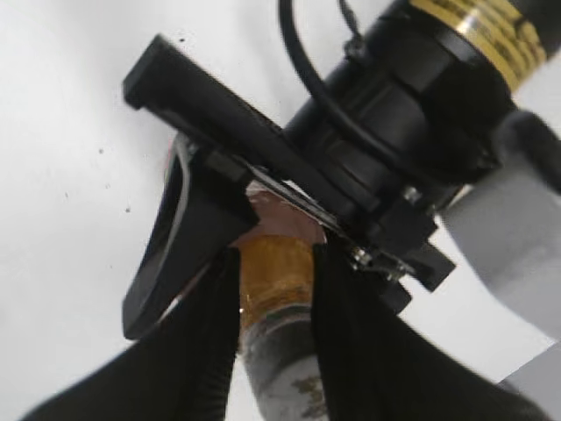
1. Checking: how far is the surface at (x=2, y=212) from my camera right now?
The camera is 11 inches from the surface at (x=2, y=212).
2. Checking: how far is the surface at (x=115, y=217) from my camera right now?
The camera is 12 inches from the surface at (x=115, y=217).
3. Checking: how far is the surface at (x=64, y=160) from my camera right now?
The camera is 11 inches from the surface at (x=64, y=160).
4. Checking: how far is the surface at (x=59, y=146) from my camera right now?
The camera is 11 inches from the surface at (x=59, y=146).
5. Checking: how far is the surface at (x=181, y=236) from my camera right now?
The camera is 5 inches from the surface at (x=181, y=236).
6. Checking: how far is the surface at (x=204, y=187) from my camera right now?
The camera is 5 inches from the surface at (x=204, y=187).
